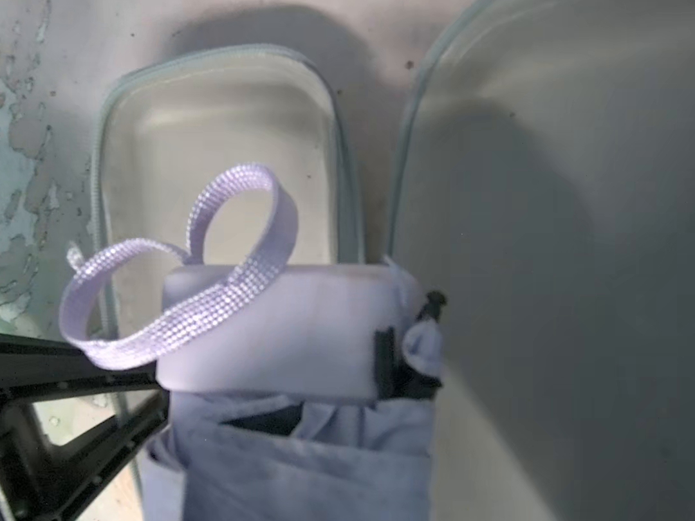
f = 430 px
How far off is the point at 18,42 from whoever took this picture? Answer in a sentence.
Looking through the camera, the point at 18,42 is about 174 mm away.

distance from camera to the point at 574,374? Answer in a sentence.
The distance between the lens and the point at 574,374 is 136 mm.

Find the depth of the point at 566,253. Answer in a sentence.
Along the camera's viewing axis, the point at 566,253 is 133 mm out.

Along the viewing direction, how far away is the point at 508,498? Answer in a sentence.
The estimated depth of the point at 508,498 from the camera is 147 mm.

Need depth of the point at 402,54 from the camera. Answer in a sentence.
The point at 402,54 has a depth from the camera of 136 mm.

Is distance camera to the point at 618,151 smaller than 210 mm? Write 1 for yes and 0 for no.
1

